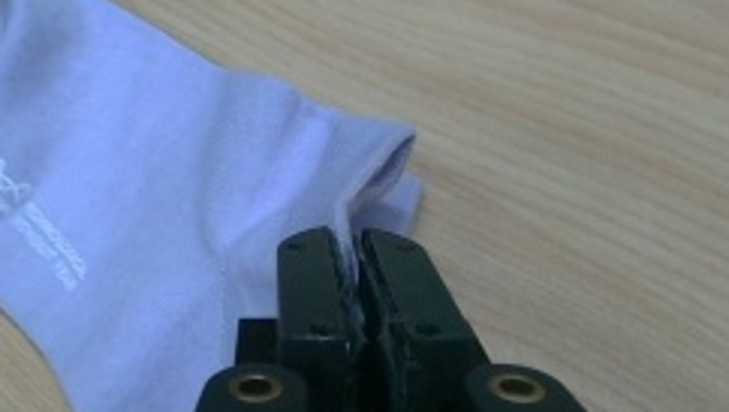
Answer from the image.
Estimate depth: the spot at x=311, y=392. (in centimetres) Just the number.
7.4
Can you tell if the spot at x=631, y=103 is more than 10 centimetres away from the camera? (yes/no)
yes
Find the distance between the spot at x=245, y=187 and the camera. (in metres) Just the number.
0.137
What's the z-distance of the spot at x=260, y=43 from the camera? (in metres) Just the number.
0.195
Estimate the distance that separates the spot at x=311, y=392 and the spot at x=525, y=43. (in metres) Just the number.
0.148
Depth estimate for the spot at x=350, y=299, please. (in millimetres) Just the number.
90
